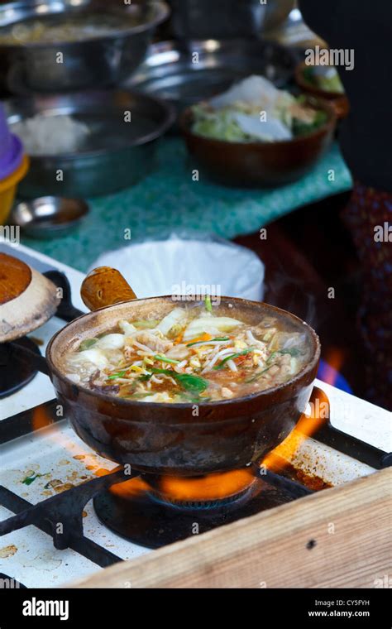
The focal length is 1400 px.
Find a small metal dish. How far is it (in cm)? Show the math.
Location: (49, 216)
Edge pixels: (9, 220), (88, 212)
Size in pixels = √((88 − 9)² + (220 − 212)²) = 79 px
True size ≈ 10.8 cm
Depth = focal length × true size / size in pixels = 1400 × 10.8 / 79 = 191.4 cm
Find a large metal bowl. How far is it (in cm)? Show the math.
Location: (102, 145)
Edge pixels: (31, 161), (173, 118)
Size in pixels = √((173 − 31)² + (161 − 118)²) = 148 px
True size ≈ 21.0 cm
Depth = focal length × true size / size in pixels = 1400 × 21.0 / 148 = 198.6 cm
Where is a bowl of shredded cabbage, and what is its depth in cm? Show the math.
Location: (258, 134)
Edge pixels: (184, 136), (334, 129)
Size in pixels = √((334 − 184)² + (136 − 129)²) = 150 px
True size ≈ 21.2 cm
Depth = focal length × true size / size in pixels = 1400 × 21.2 / 150 = 197.9 cm
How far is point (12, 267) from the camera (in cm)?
130.6
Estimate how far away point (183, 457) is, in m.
1.106
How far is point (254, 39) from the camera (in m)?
2.312
